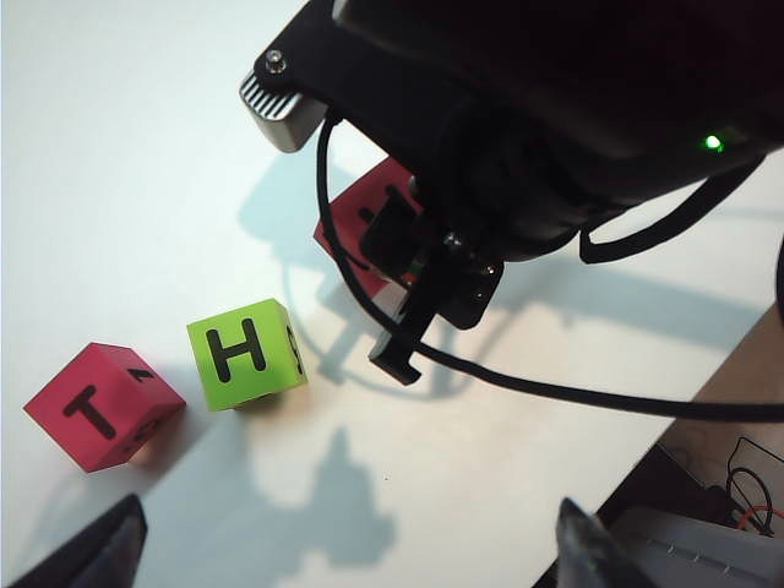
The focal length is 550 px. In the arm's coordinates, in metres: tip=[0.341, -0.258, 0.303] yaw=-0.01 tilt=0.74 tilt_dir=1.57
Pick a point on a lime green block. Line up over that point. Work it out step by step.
Lime green block: pixel (246, 354)
Going straight down, the gripper lands at: (389, 450)
Gap right in the image ≈ -0.080 m
Gap up in the image ≈ 0.052 m
Image right, in the arm's axes = (cos(yaw), sin(yaw)) = (cos(-0.01), sin(-0.01)) = (1.000, -0.010)
Image up, in the arm's axes = (-sin(yaw), cos(yaw)) = (0.010, 1.000)
Move = gap right × image right + gap up × image up = -0.080 × (1.000, -0.010) + 0.052 × (0.010, 1.000) = (-0.079, 0.053) m
Goal = tip + move = (0.341, -0.258) + (-0.079, 0.053) = (0.262, -0.205) m
Distance to move = √((-0.079)² + 0.053²) = 0.095 m
Already lined up (within 0.02 m)? 0.095 ≥ 0.02, so no
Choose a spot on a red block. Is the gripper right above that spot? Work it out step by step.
Red block: pixel (365, 195)
Going straight down, the gripper lands at: (389, 450)
Gap right in the image ≈ -0.012 m
Gap up in the image ≈ 0.130 m
Image right, in the arm's axes = (cos(yaw), sin(yaw)) = (cos(-0.01), sin(-0.01)) = (1.000, -0.010)
Image up, in the arm's axes = (-sin(yaw), cos(yaw)) = (0.010, 1.000)
Move = gap right × image right + gap up × image up = -0.012 × (1.000, -0.010) + 0.130 × (0.010, 1.000) = (-0.011, 0.130) m
Goal = tip + move = (0.341, -0.258) + (-0.011, 0.130) = (0.330, -0.128) m
Distance to move = √((-0.011)² + 0.130²) = 0.130 m
Lined up (within 0.02 m)? 0.130 ≥ 0.02, so no
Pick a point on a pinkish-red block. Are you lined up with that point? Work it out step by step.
Pinkish-red block: pixel (104, 404)
Going straight down, the gripper lands at: (389, 450)
Gap right in the image ≈ -0.153 m
Gap up in the image ≈ 0.023 m
Image right, in the arm's axes = (cos(yaw), sin(yaw)) = (cos(-0.01), sin(-0.01)) = (1.000, -0.010)
Image up, in the arm's axes = (-sin(yaw), cos(yaw)) = (0.010, 1.000)
Move = gap right × image right + gap up × image up = -0.153 × (1.000, -0.010) + 0.023 × (0.010, 1.000) = (-0.153, 0.025) m
Goal = tip + move = (0.341, -0.258) + (-0.153, 0.025) = (0.188, -0.233) m
Distance to move = √((-0.153)² + 0.025²) = 0.155 m
Lined up (within 0.02 m)? 0.155 ≥ 0.02, so no
